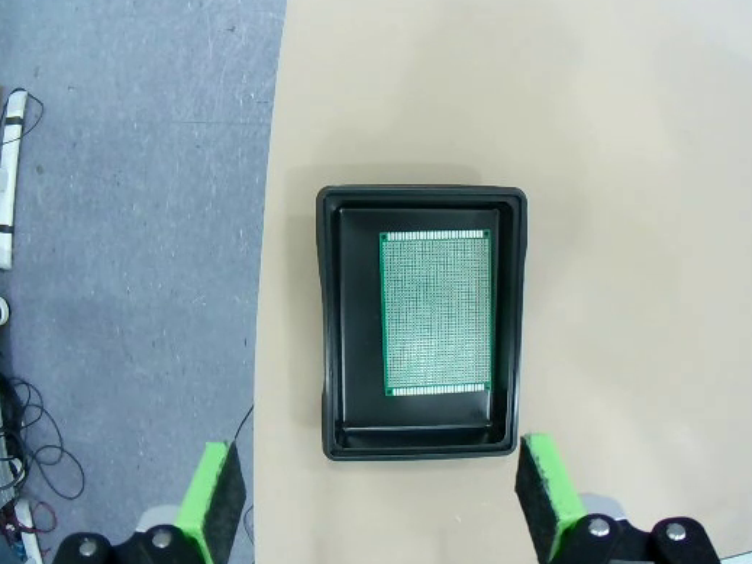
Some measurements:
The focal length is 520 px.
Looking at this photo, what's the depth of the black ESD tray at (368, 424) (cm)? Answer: 38.1
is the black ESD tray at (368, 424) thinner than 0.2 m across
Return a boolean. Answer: True
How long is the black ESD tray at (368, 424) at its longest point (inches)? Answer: 7.4
